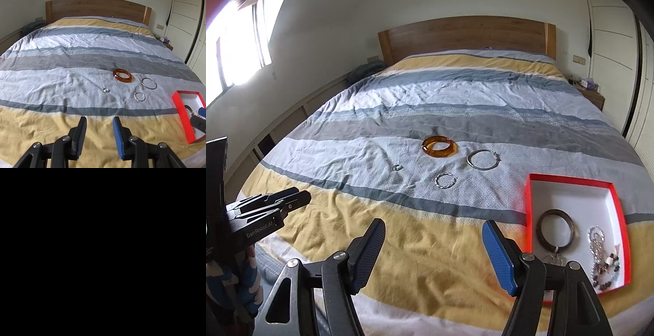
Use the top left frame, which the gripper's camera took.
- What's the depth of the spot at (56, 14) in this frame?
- 1295 mm
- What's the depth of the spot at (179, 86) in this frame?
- 383 mm
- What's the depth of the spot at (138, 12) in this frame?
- 1367 mm
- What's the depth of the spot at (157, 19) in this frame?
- 1481 mm
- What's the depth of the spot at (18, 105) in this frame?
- 224 mm
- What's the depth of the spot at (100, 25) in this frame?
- 1137 mm
